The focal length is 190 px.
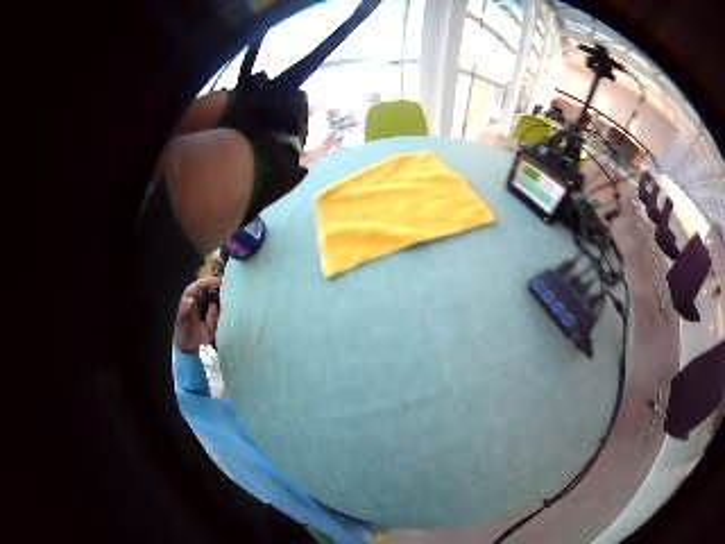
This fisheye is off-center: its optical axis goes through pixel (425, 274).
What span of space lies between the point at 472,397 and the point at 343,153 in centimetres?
66.2

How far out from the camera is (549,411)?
133 millimetres

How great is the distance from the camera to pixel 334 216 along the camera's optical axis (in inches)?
11.37

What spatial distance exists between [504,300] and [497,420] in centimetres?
13.7

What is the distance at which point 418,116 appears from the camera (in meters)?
0.860

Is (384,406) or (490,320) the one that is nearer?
(384,406)

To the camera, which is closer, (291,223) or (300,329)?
(300,329)

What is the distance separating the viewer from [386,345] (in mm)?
182

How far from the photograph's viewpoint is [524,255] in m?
0.243

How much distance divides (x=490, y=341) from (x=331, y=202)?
0.347 metres

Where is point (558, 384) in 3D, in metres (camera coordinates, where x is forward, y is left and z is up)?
(0.148, -0.150, -0.124)

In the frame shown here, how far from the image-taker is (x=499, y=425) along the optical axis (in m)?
0.131

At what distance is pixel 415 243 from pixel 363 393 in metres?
0.198

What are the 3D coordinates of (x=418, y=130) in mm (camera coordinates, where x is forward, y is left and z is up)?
(897, 43, 866)

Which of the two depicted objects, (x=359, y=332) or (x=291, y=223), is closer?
(x=359, y=332)

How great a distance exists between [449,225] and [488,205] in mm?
95

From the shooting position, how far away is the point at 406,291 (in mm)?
218

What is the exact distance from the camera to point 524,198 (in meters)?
0.305

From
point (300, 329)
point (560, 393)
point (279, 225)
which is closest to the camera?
point (560, 393)

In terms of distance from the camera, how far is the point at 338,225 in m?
0.276

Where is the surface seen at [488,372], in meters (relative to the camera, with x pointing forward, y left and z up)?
(0.165, -0.064, -0.100)

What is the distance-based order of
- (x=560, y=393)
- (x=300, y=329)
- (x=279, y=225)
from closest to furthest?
1. (x=560, y=393)
2. (x=300, y=329)
3. (x=279, y=225)

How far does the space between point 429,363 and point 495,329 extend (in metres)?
0.082
